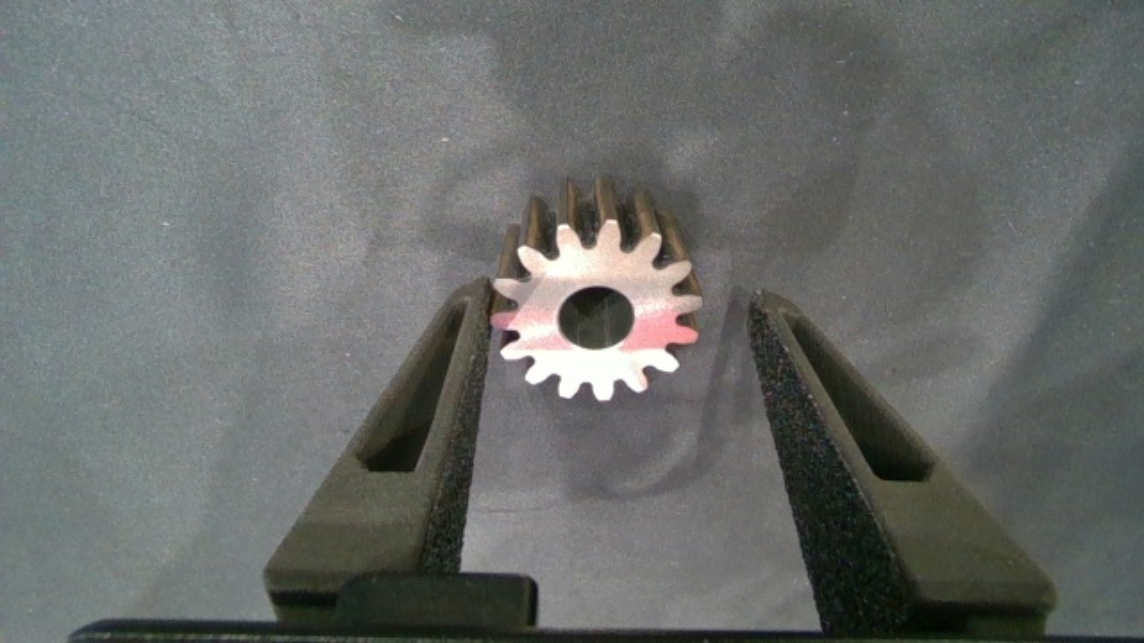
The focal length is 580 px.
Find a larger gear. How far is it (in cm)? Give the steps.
Position in the image: (597, 309)
Endpoints: (592, 389), (603, 179)
Size in the image = sqrt((603 - 592)^2 + (389 - 179)^2) = 210 px
Physical size: about 4.5 cm
Depth = focal length * physical size / size in the image = 580 * 4.5 / 210 = 12.4 cm
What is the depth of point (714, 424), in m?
0.166
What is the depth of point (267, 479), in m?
0.173
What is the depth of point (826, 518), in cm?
8.7
